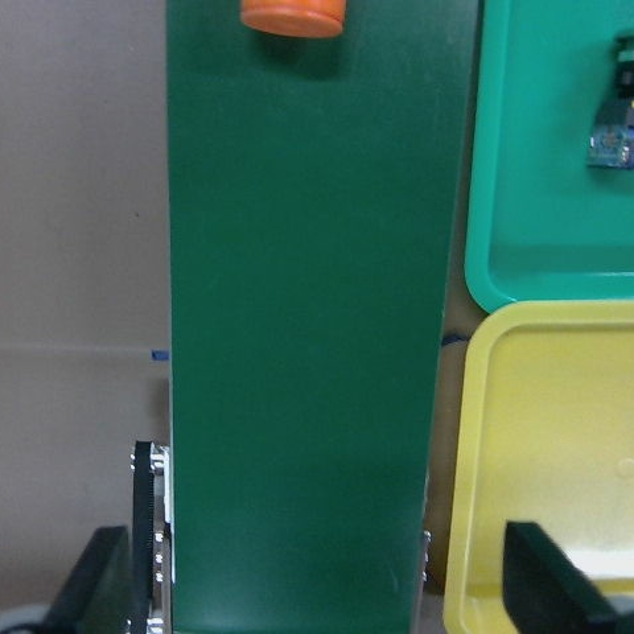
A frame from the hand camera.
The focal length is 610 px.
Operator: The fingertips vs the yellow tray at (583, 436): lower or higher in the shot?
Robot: Lower
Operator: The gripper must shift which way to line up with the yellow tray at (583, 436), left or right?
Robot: Right
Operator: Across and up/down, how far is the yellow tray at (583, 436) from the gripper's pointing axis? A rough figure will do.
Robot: Right by 21 centimetres, then down by 5 centimetres
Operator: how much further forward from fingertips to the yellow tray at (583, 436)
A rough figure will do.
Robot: About 27 centimetres
